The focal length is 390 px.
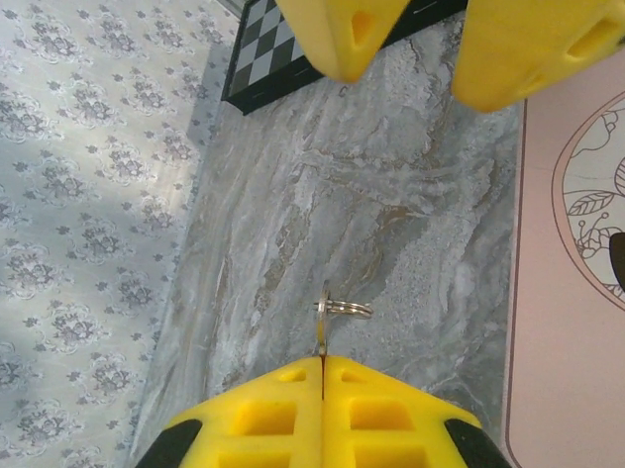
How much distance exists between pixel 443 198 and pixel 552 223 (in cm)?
14.1

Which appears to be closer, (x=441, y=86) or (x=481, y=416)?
(x=481, y=416)

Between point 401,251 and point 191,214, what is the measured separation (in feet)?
1.22

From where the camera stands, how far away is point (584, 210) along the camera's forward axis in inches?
6.42

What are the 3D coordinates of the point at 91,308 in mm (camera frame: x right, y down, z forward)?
(-290, 98, 509)

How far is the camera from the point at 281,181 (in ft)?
1.51

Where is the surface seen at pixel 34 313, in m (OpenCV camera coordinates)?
(-0.333, 0.095, 0.464)

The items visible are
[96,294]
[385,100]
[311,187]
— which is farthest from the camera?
[96,294]

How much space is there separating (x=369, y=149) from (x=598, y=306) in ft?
0.86

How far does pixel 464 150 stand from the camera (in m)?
0.31

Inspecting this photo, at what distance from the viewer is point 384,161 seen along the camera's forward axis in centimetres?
36.2

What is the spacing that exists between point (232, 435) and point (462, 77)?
0.353 feet

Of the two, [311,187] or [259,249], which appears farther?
[259,249]

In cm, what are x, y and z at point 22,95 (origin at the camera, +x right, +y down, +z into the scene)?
(-35.4, -16.9, 47.3)

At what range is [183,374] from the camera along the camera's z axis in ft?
1.54

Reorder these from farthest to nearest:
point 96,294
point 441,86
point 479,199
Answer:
1. point 96,294
2. point 441,86
3. point 479,199

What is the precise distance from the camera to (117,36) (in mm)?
562

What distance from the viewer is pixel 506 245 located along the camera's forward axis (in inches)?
10.39

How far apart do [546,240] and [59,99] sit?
0.57m

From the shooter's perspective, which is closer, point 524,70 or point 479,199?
point 524,70

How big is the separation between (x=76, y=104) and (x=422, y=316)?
20.17 inches

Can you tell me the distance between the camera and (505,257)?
0.26 m

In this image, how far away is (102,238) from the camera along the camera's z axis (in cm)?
52.6
